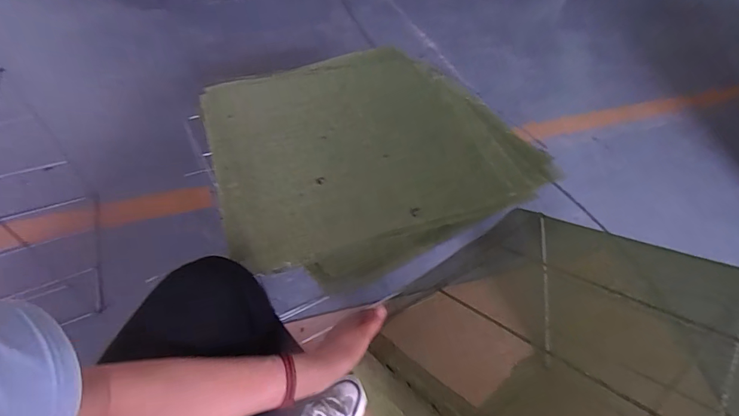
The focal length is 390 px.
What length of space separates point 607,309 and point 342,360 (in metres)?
0.509

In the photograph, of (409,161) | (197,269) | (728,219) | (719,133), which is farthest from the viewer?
(719,133)

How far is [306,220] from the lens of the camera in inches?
22.73

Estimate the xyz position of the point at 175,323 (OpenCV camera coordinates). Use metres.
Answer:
(-0.222, 0.133, 0.450)

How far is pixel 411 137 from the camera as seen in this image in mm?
702

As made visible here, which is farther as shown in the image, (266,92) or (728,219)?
(728,219)

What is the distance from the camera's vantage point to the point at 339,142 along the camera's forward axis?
68.8cm

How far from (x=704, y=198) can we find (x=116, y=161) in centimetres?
181.8

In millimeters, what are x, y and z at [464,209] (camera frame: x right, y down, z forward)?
(147, 2, 609)

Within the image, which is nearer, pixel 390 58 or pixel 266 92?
pixel 266 92

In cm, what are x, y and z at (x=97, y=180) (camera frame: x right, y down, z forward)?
(-80.8, -8.1, 116.3)

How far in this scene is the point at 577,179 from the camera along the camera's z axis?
1256mm

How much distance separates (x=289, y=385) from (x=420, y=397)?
145 millimetres

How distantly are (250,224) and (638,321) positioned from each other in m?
0.658

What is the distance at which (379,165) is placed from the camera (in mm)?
655

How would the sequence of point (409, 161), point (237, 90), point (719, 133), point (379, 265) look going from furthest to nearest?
point (719, 133)
point (237, 90)
point (409, 161)
point (379, 265)

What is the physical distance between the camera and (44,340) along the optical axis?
10.31 inches

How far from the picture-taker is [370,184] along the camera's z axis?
2.060 feet

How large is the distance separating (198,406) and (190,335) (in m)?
0.104

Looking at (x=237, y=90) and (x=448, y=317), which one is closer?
(x=237, y=90)

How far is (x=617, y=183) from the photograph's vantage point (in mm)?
1277

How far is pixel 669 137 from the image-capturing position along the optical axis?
1.450 meters

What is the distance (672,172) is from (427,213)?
1195 mm
